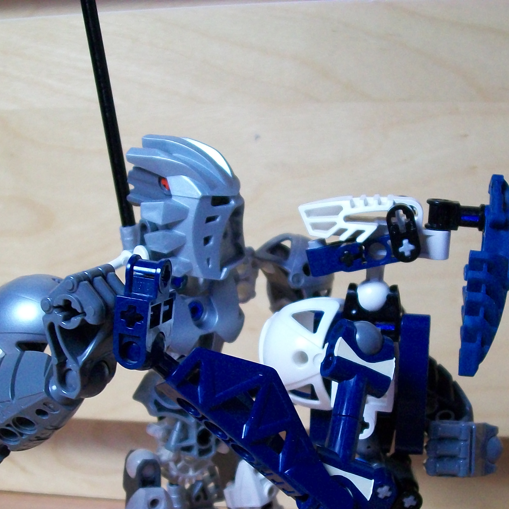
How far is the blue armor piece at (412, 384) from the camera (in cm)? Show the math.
Edges: (416, 314), (407, 453)
Physical size: about 3.9 cm
Apparent size = sqrt((416 - 407)^2 + (453 - 314)^2) = 139 px
Focal length: about 930 px
Distance = focal length * physical size / apparent size = 930 * 3.9 / 139 = 26.1 cm
